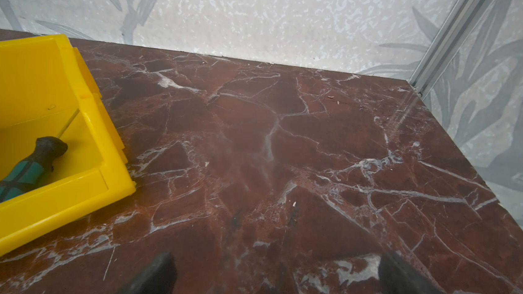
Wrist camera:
Measure how far the bin near x=50, y=202 is from the gripper's fingertips. Use centimetres. -> 16.9
